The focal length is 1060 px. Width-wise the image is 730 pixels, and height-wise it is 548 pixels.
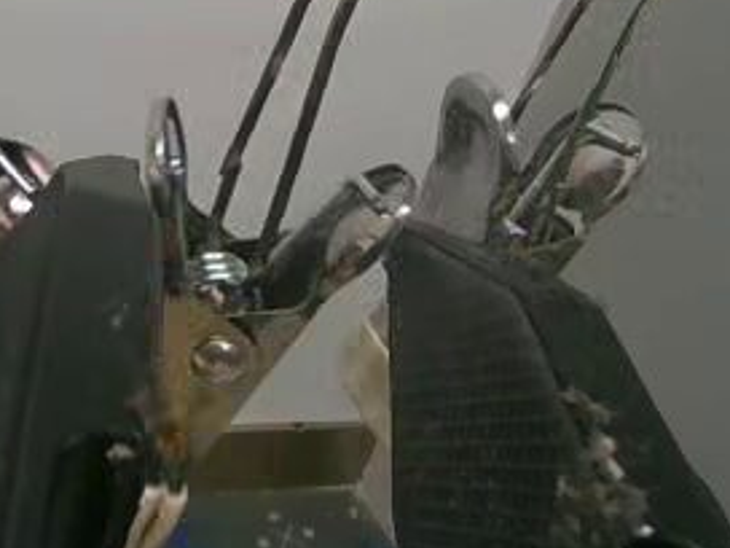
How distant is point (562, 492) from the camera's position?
0.237ft

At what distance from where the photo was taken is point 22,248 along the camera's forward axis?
7.8cm

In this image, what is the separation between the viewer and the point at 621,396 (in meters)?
0.077

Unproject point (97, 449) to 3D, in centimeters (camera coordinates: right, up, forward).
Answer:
(-1.6, -1.1, 6.5)

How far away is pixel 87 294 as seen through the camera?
0.074 metres

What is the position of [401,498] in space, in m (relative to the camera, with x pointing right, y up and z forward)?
(0.003, -0.019, 0.095)

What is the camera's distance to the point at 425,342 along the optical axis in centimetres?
9.6

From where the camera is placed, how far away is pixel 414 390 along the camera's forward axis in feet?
0.318

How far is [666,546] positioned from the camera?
2.67 inches

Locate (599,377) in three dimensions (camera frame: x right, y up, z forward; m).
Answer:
(0.016, -0.007, 0.078)

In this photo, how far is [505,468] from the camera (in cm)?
7.9

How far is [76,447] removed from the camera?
0.064 meters
